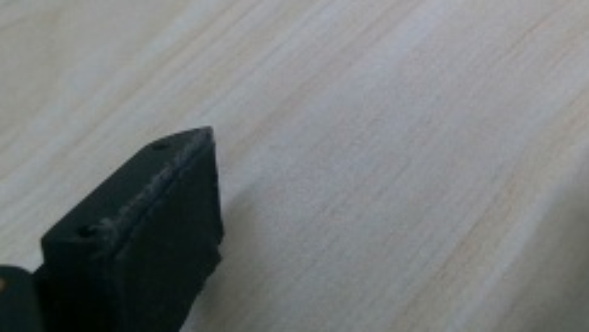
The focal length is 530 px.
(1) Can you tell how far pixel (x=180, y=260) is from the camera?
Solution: ~8.2 centimeters.
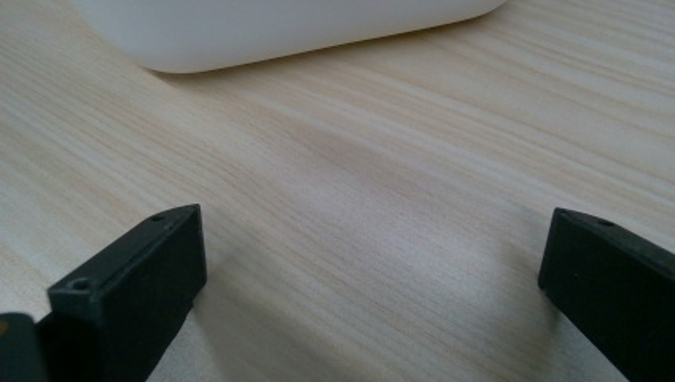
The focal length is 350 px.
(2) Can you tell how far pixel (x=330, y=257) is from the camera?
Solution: ~11.0 centimeters.
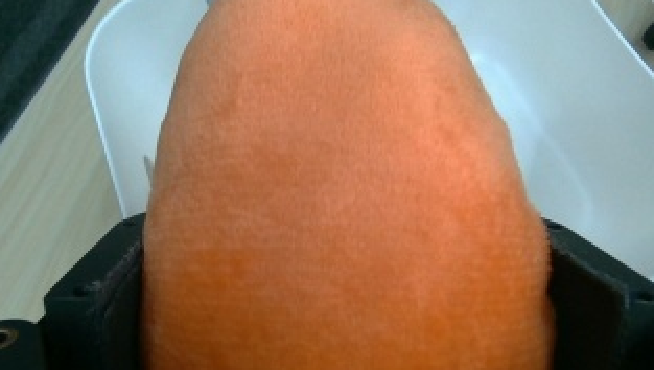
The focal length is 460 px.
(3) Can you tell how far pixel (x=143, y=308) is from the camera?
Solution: ~7.2 centimeters.
